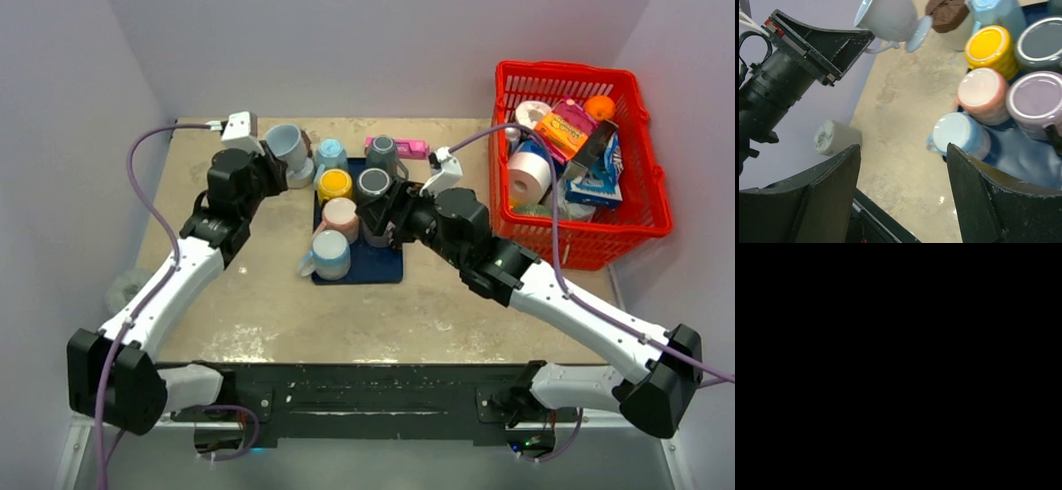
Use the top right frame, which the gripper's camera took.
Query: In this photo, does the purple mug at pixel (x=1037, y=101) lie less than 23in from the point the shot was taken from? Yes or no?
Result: Yes
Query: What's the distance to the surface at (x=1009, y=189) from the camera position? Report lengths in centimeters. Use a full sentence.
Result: The distance from the camera to the surface at (x=1009, y=189) is 6.5cm.
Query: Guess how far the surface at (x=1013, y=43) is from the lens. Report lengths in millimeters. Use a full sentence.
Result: The camera sees the surface at (x=1013, y=43) at a depth of 343mm.
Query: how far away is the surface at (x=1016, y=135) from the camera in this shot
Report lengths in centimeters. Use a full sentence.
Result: From the lens, the surface at (x=1016, y=135) is about 36.1cm away.
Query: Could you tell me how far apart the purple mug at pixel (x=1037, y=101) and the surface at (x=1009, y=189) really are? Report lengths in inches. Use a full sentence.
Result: Between the purple mug at pixel (x=1037, y=101) and the surface at (x=1009, y=189), the distance is 10.5in.
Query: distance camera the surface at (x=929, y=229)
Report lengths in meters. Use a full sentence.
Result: The distance from the camera to the surface at (x=929, y=229) is 0.418m.
